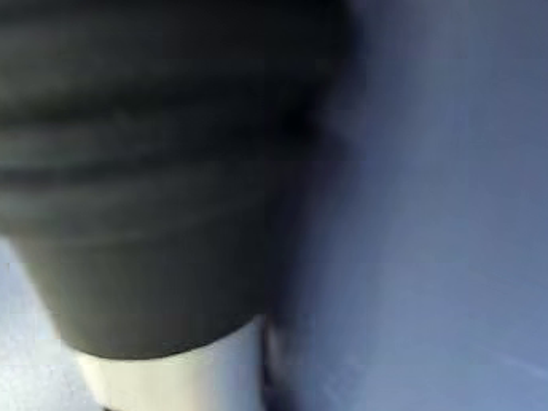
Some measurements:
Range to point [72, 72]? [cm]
Around 10.6cm.
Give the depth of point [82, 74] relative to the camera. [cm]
10.6cm from the camera.
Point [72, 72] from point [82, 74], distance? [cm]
0.2cm or so.
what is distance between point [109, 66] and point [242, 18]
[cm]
About 2.9cm.
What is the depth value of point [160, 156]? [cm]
Maybe 11.4cm.
